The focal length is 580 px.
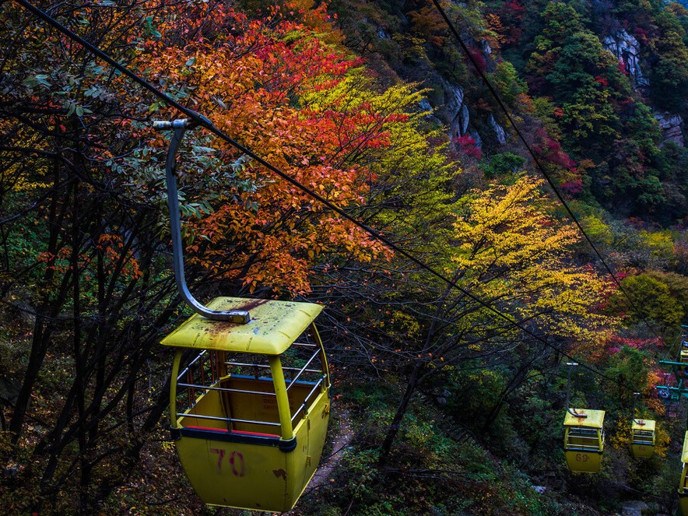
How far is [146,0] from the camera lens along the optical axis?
5762mm

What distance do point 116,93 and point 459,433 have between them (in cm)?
1453

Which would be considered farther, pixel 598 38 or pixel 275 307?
pixel 598 38

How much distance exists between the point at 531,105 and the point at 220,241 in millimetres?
36414

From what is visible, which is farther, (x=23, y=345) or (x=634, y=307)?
(x=634, y=307)

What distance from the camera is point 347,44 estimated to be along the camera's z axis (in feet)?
78.5

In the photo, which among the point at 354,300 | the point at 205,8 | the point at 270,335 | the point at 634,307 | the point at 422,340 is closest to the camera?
the point at 270,335

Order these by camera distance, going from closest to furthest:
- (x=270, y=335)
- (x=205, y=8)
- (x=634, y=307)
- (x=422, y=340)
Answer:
(x=270, y=335)
(x=205, y=8)
(x=422, y=340)
(x=634, y=307)

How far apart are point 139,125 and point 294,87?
7.63m

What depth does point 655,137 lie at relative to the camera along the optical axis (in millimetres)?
44839

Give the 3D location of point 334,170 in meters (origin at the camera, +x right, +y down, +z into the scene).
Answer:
(-0.12, -1.10, 7.37)

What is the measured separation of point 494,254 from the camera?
43.7 feet

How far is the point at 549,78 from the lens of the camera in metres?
44.0

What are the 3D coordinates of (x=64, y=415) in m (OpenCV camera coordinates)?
(-3.07, 1.73, 6.48)

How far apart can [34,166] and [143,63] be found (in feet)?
6.46

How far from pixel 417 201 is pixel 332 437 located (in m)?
5.99

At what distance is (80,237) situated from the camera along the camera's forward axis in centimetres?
654

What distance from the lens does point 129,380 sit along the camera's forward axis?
6.89 metres

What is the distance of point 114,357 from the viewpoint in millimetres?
10363

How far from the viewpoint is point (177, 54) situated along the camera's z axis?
724 centimetres

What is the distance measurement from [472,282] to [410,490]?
4943 millimetres

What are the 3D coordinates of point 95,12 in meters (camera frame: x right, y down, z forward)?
(-2.37, -2.34, 5.64)
